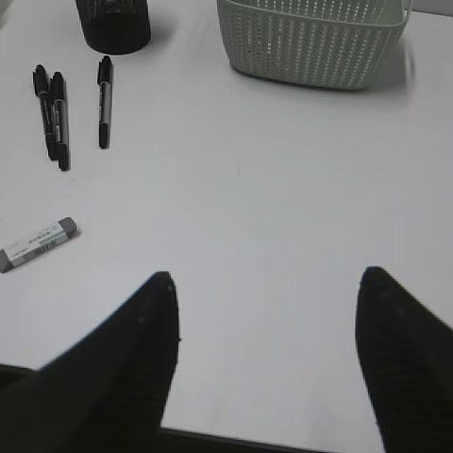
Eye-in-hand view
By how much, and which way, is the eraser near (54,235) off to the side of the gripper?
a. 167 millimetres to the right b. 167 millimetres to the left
b
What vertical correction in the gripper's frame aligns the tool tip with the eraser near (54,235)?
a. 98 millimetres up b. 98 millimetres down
b
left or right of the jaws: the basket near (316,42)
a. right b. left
a
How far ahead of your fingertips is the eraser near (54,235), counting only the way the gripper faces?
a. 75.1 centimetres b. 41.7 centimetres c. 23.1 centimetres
c
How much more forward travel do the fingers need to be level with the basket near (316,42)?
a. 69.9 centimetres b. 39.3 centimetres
b
